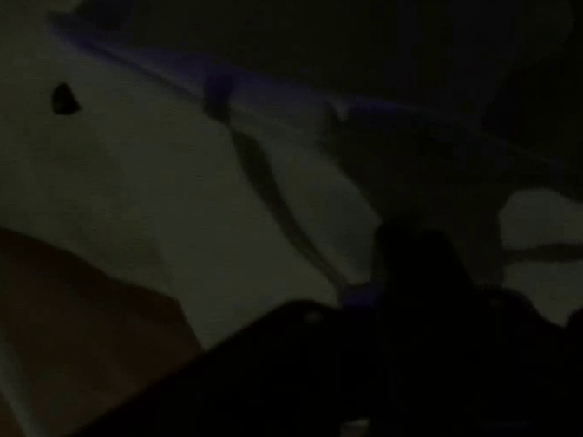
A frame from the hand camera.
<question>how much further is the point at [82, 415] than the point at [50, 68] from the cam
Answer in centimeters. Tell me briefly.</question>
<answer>Roughly 5 cm farther from the camera.</answer>
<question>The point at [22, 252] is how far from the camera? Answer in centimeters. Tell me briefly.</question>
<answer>Roughly 26 cm.</answer>
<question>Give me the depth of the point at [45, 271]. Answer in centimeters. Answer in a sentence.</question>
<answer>That's 27 cm.</answer>
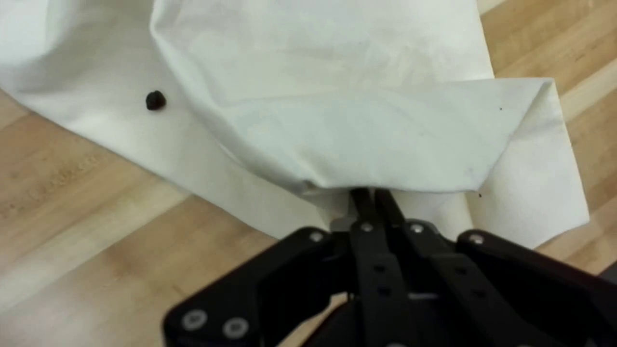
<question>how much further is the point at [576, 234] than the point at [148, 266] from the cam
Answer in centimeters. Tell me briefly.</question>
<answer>Roughly 10 cm farther from the camera.</answer>
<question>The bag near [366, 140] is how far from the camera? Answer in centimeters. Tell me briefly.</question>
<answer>Roughly 17 cm.</answer>
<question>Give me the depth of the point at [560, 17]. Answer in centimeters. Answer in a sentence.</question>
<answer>That's 32 cm.</answer>
